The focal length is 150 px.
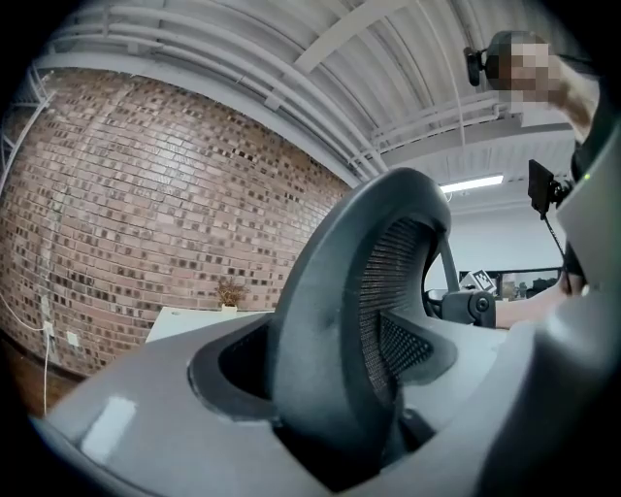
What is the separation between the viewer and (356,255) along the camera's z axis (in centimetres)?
9.0

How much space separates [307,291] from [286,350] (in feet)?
0.122

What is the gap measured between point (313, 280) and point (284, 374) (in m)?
0.060

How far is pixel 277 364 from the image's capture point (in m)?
0.071

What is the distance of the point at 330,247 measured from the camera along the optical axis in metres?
0.085

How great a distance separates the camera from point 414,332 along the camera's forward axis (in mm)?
67

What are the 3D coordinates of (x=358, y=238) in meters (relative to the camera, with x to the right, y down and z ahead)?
(0.030, -0.005, 0.091)

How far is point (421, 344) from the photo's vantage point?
0.200 feet

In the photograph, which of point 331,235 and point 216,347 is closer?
point 216,347

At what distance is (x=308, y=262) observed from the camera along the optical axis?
0.269 ft

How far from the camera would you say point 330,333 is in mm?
81

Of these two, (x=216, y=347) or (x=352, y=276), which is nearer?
(x=216, y=347)

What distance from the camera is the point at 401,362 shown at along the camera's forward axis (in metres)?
0.074

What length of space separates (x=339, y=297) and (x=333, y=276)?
0.014m

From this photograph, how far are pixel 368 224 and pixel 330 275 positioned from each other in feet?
0.139

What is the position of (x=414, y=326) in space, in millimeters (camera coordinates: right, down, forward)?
(62, 49, 71)

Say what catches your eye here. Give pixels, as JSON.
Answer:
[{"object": "desk", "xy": [194, 319]}]
